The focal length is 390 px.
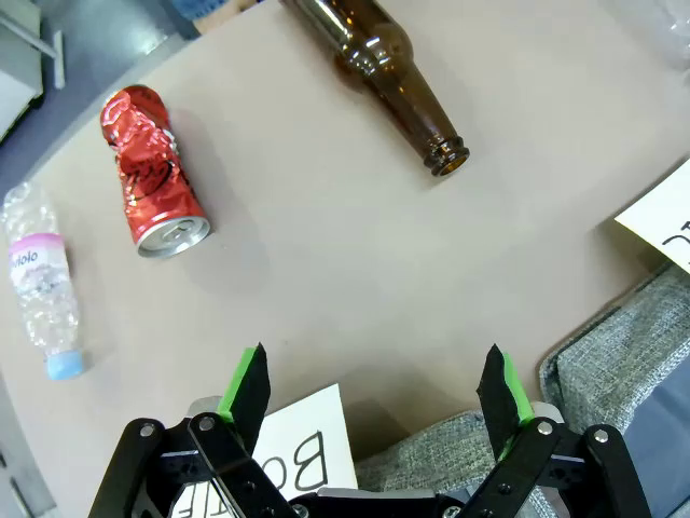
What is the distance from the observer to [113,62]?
140.5cm

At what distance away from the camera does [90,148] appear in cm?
29.2

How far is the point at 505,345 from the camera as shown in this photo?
0.23 meters

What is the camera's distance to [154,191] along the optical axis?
0.734 ft

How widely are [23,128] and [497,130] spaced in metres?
2.30

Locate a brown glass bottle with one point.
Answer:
(380, 79)

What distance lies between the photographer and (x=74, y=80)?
4.741ft

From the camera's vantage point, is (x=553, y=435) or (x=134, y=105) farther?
(x=134, y=105)

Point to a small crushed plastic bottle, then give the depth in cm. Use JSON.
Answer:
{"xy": [41, 283], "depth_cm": 24.7}

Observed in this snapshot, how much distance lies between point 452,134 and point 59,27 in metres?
2.59

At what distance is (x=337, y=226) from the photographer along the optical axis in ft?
0.82

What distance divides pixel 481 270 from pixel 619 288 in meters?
0.10

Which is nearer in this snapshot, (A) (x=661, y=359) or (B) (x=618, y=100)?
(A) (x=661, y=359)

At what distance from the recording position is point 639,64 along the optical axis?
0.22 m

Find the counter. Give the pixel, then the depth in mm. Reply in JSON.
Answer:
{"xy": [345, 259], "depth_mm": 247}

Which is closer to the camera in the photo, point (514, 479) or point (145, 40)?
point (514, 479)

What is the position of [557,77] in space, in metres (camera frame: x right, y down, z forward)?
(0.157, -0.138, 0.235)

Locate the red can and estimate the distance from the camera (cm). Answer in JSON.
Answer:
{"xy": [151, 172], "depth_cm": 22.8}

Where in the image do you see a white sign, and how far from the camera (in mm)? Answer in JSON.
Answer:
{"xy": [293, 459], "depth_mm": 190}

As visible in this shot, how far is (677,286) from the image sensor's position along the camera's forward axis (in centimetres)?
16.4

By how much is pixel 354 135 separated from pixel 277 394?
0.18m

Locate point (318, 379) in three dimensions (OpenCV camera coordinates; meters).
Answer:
(-0.017, 0.073, 0.242)
